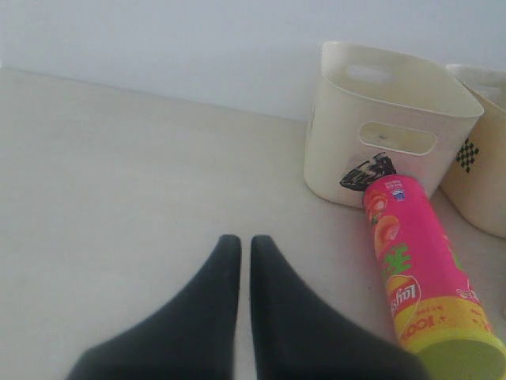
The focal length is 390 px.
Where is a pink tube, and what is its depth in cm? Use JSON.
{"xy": [415, 278], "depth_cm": 31.2}
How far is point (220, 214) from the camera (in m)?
0.427
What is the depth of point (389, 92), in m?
0.621
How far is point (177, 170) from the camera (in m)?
0.487
